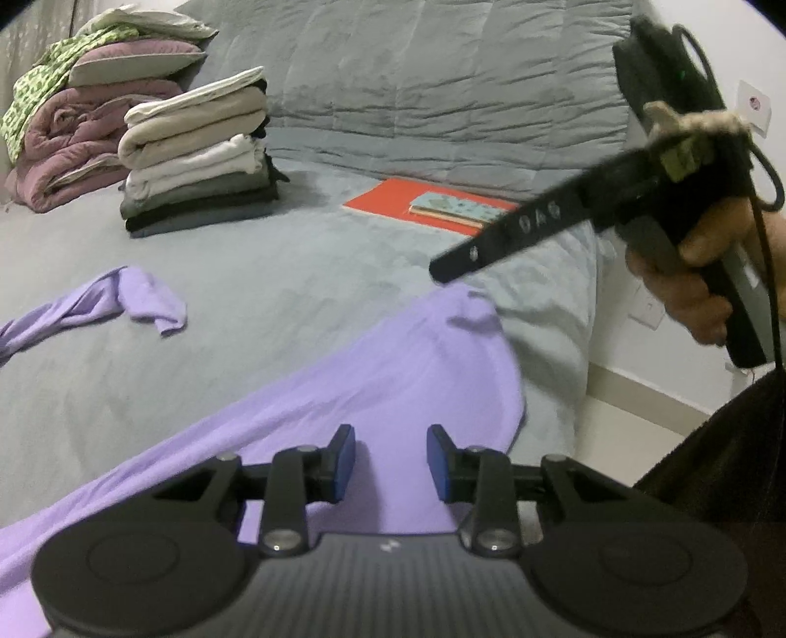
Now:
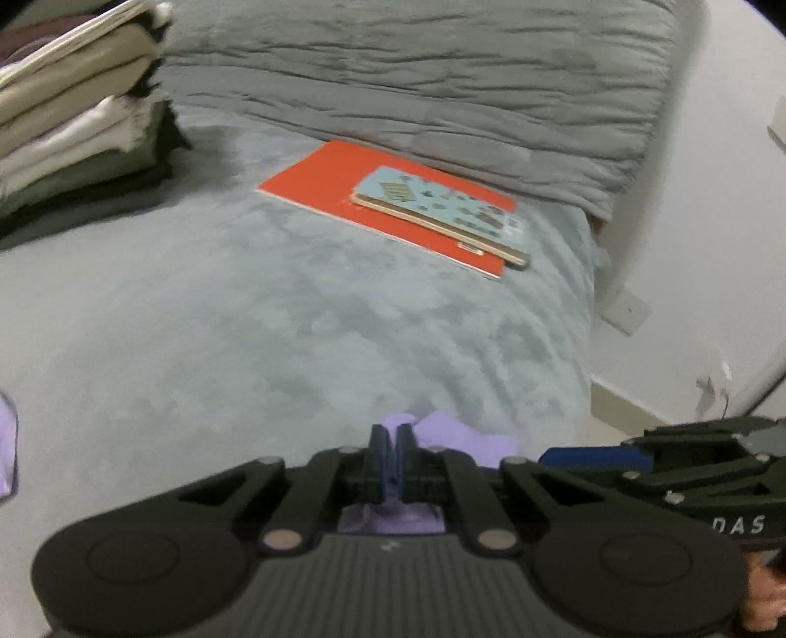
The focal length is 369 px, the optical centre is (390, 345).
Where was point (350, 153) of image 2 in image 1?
[403, 185]
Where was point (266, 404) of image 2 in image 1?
[367, 290]
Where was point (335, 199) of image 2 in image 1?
[398, 210]
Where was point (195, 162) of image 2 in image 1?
[291, 192]
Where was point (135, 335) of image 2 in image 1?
[276, 266]
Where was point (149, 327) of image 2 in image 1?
[285, 263]
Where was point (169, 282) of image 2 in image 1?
[294, 246]
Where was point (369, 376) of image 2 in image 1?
[429, 282]
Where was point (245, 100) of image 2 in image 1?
[317, 152]
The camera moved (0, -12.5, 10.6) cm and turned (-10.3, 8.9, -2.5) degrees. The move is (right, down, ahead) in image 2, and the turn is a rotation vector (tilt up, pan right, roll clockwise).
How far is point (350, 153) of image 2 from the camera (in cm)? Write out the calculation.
Same point in image 1: (403, 185)
Lens distortion: too large to triangulate
Depth: about 37.5 cm
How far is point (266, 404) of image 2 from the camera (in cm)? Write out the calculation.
Same point in image 1: (367, 290)
Lens distortion: small
Without the rotation = (367, 290) rotated by (10.3, -8.9, 2.5) degrees = (310, 215)
Parallax in y = 215 - 404 = -189 px
Pixels from centre = 215 - 345 = -130 px
Depth = (focal length * move down - pixels from centre * move ahead) / parallax = (369 * (-12.5) - (-130) * 10.6) / (-189) = (-4612.5 - (-1378)) / (-189) = -3234.5 / (-189) = 17.1 cm
